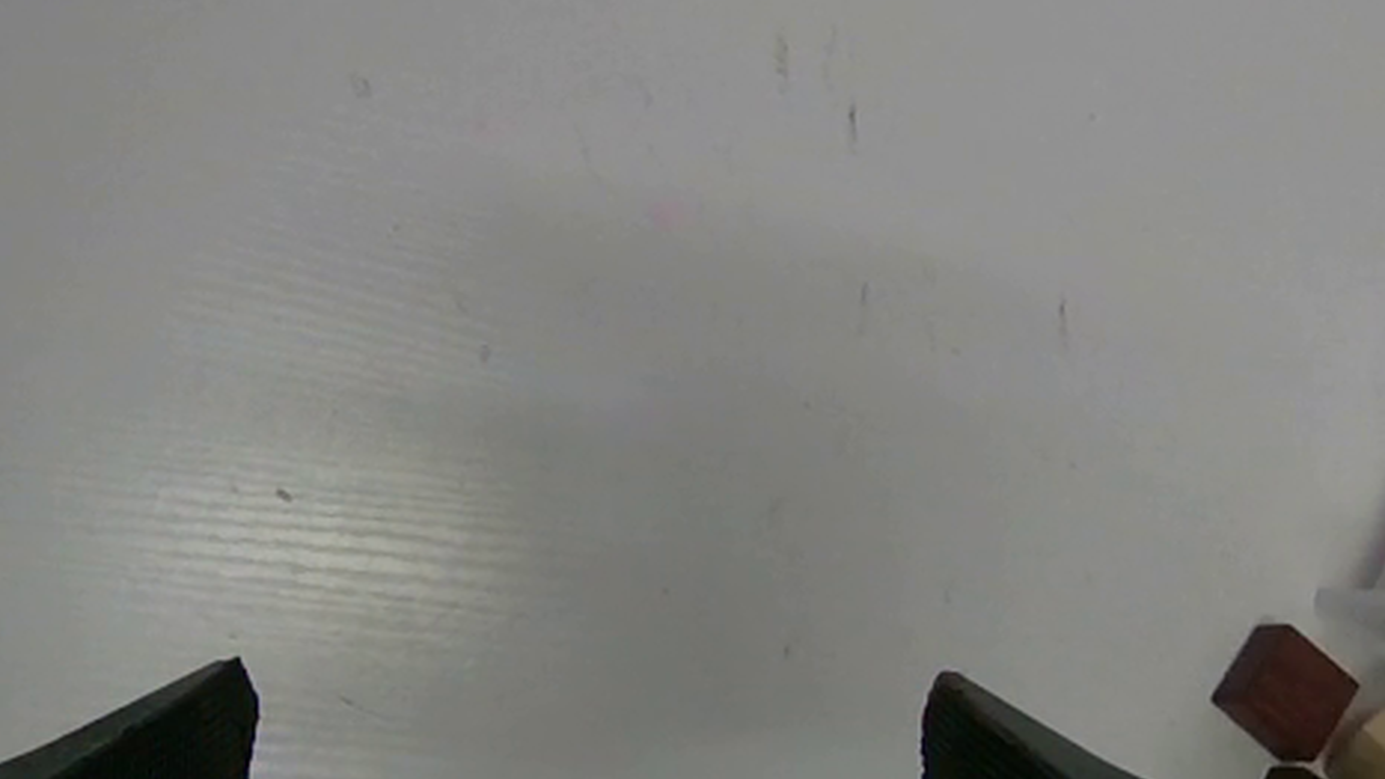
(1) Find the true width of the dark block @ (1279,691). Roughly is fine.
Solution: Maybe 0.03 m.
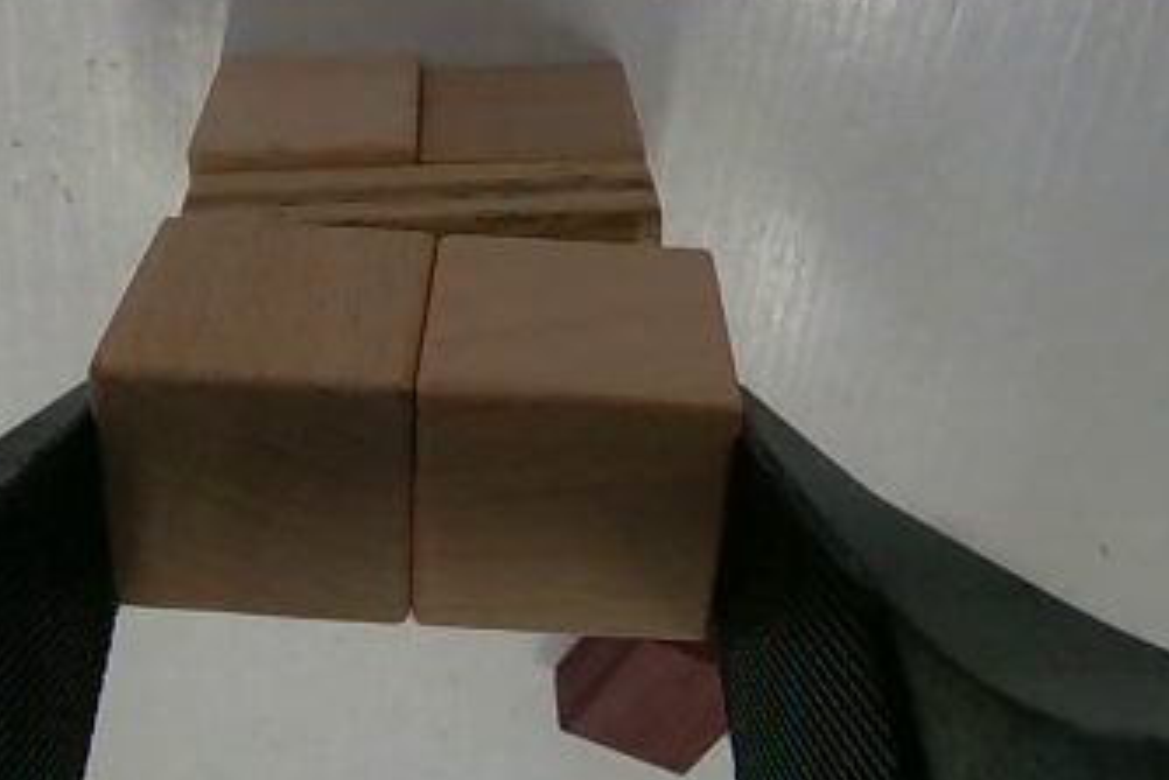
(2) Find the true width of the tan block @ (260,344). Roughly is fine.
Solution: Maybe 0.03 m.
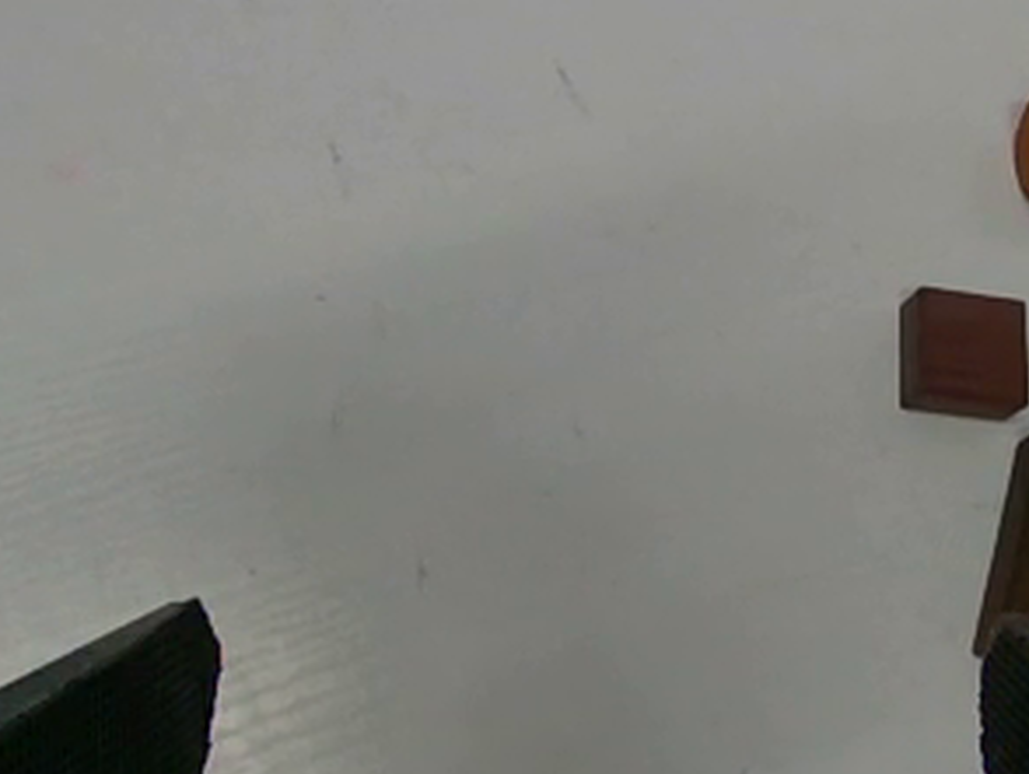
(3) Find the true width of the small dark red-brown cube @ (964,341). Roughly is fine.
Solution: Maybe 0.03 m.
